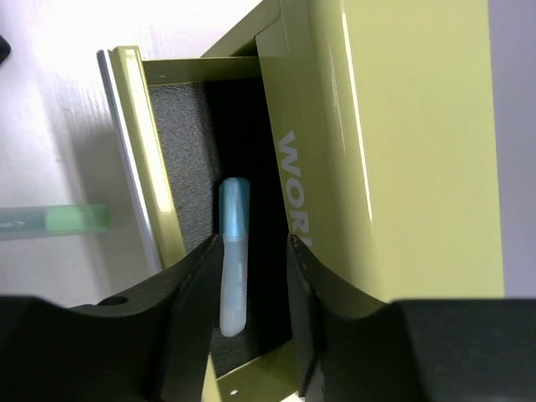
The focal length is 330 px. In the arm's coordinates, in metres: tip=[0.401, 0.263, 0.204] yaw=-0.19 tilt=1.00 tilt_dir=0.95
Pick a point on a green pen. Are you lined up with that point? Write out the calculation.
Green pen: pixel (28, 222)
Spot straight below the gripper: (181, 226)
Gap right in the picture ≈ -0.095 m
Gap up in the picture ≈ 0.000 m
Picture right, in the arm's axes = (cos(yaw), sin(yaw)) = (cos(-0.19), sin(-0.19)) = (0.982, -0.189)
Picture up, in the arm's axes = (-sin(yaw), cos(yaw)) = (0.189, 0.982)
Move = gap right × picture right + gap up × picture up = -0.095 × (0.982, -0.189) + 0.000 × (0.189, 0.982) = (-0.093, 0.018) m
Target = tip + move = (0.401, 0.263) + (-0.093, 0.018) = (0.308, 0.281) m
Length of the move = √((-0.093)² + 0.018²) = 0.095 m
Lined up (within 0.02 m)? 0.095 ≥ 0.02, so no
